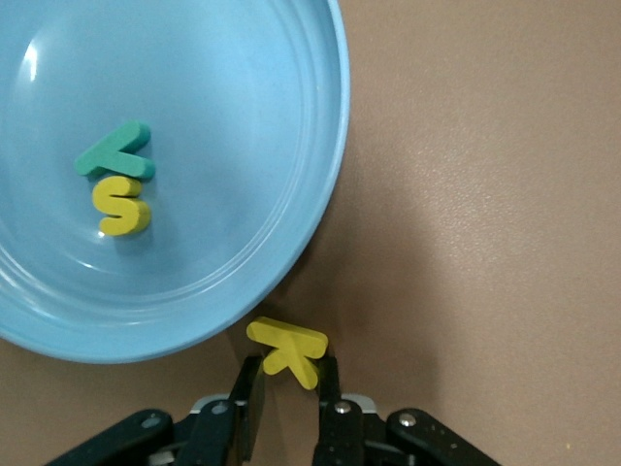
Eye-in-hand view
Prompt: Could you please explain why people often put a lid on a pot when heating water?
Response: A lid keeps heat in, so the water boils sooner.

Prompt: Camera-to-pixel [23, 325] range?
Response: About 15.3 cm from the camera.

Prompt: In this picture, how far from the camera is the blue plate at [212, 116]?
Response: Its depth is about 15.6 cm.

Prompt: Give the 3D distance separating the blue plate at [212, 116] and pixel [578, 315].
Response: Roughly 16.5 cm in a straight line.

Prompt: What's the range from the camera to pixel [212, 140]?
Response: 15.7 cm from the camera.

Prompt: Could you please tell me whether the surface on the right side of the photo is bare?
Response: Yes, the surface on the right side is bare.

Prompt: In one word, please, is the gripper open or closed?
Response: Open

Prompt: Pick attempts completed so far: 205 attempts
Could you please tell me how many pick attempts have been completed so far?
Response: 205 attempts

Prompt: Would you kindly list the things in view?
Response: Plate, three toy letters, gripper, brown surface

